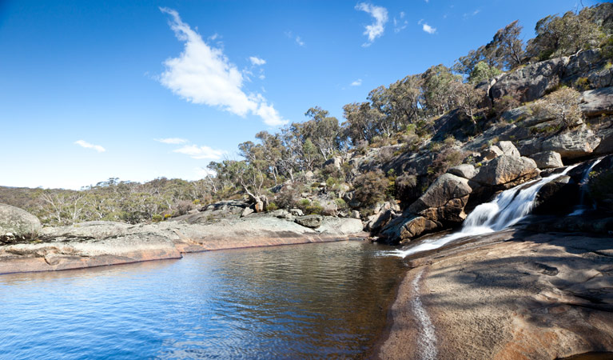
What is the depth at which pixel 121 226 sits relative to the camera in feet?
85.9

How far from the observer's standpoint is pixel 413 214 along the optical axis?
25656mm

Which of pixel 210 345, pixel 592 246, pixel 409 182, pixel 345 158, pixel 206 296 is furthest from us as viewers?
pixel 345 158

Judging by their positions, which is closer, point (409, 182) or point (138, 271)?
point (138, 271)

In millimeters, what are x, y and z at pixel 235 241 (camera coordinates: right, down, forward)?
(-9156, 7870, 30875)

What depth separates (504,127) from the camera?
2983cm

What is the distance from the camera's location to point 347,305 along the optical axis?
9.71 metres

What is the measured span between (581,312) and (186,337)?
11020 mm

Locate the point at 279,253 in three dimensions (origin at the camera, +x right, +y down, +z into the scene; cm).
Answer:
(-286, 770, 2525)

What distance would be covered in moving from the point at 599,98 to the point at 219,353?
37.1 meters

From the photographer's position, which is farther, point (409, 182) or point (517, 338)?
point (409, 182)

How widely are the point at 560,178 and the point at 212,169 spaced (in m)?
78.8

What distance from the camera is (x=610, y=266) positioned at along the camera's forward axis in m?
7.12

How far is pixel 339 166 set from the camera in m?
61.9

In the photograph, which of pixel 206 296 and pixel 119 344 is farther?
pixel 206 296

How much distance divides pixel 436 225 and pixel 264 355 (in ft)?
71.6

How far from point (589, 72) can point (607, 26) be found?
1873cm

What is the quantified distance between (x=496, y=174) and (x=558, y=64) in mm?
25653

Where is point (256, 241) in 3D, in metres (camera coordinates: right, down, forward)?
(-6.66, 8.08, 31.70)

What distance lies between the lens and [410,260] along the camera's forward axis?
16.3 meters

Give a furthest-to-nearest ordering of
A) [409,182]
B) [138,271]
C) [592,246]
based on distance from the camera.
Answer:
1. [409,182]
2. [138,271]
3. [592,246]

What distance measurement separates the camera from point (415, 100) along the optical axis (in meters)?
68.0

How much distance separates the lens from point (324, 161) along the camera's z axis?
7806 cm
